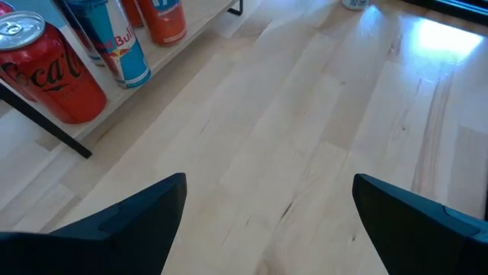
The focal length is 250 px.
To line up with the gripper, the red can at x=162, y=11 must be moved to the right in this image.
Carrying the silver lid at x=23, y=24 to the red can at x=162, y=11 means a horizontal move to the right in the frame.
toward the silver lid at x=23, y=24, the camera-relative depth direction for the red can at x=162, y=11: closer
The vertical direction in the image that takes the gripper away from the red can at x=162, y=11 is down.
